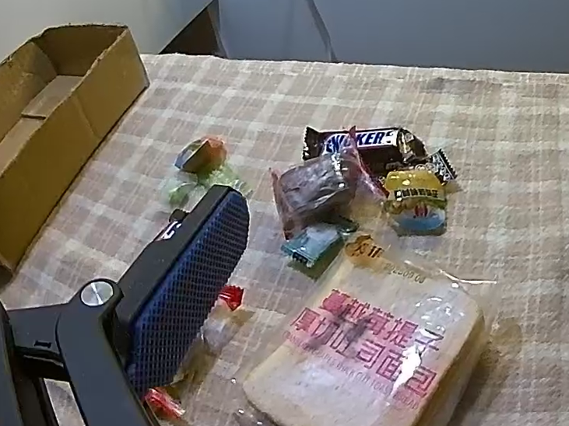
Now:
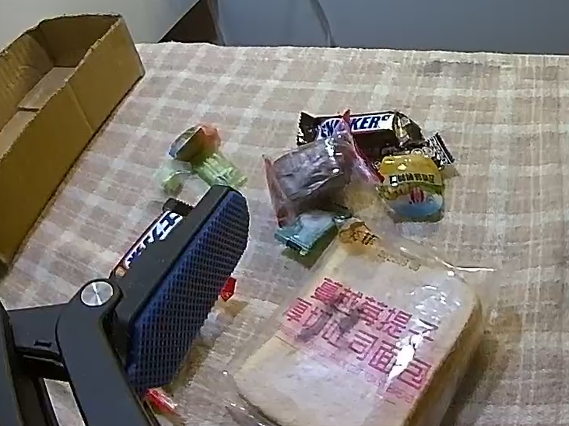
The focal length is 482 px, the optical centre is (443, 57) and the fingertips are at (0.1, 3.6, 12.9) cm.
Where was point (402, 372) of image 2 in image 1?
[408, 380]
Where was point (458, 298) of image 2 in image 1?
[461, 309]
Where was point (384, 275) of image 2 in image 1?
[390, 287]
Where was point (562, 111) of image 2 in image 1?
[561, 129]
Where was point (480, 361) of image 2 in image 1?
[482, 370]
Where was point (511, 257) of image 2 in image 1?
[512, 270]
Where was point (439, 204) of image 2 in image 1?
[442, 218]
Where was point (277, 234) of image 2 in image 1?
[283, 246]
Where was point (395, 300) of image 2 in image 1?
[401, 311]
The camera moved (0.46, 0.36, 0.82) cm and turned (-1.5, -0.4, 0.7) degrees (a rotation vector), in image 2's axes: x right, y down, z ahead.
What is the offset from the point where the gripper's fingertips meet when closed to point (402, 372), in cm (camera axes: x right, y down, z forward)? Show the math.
Match in image 1: (408, 380)
Lens distortion: too large to triangulate
Estimated depth ≈ 15.8 cm
Right of the camera ≈ -1.6 cm
Down from the camera ≈ 12.4 cm
From the fingertips = (right, down, depth) − fingertips = (-1.6, 12.4, 15.8) − (0.1, 3.6, 12.9) = (-1.7, 8.8, 2.9) cm
Between the fingers? no
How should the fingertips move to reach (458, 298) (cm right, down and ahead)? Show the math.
Match in image 1: (461, 309)
Lens distortion: too large to triangulate
Estimated depth ≈ 19.3 cm
Right of the camera ≈ 0.7 cm
Down from the camera ≈ 10.6 cm
From the fingertips = (right, down, depth) − fingertips = (0.7, 10.6, 19.3) − (0.1, 3.6, 12.9) = (0.6, 7.0, 6.4) cm
Between the fingers? no
